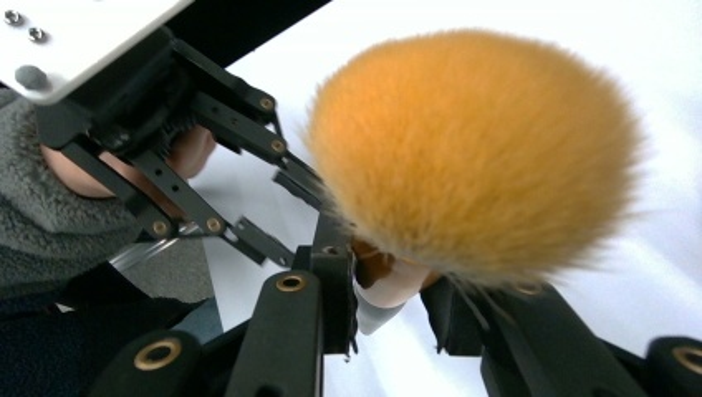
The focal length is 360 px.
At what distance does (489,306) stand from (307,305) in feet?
0.108

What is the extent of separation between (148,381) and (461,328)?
0.183ft

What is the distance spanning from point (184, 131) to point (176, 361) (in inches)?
6.72

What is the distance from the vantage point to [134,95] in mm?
164

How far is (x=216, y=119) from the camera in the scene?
178 millimetres

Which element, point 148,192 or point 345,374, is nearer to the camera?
point 148,192

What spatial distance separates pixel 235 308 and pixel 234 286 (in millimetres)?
18

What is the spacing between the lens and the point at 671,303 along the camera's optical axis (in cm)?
17.7

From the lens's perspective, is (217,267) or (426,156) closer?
(426,156)

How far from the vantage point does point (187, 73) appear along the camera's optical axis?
180 mm

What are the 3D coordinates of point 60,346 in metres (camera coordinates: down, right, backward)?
(0.126, -0.245, -0.302)

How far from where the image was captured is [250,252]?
17.4 centimetres

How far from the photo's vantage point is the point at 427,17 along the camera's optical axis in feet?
1.182

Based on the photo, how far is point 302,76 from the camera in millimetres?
388

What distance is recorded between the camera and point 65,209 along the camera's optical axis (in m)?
0.198

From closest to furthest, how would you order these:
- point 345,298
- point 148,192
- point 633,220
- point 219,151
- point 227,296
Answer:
point 345,298 < point 148,192 < point 633,220 < point 227,296 < point 219,151

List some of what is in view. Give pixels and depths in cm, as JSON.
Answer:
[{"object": "orange plush toy", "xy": [472, 149], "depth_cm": 5.1}]

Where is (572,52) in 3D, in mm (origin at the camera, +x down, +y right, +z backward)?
(-112, 170, -274)
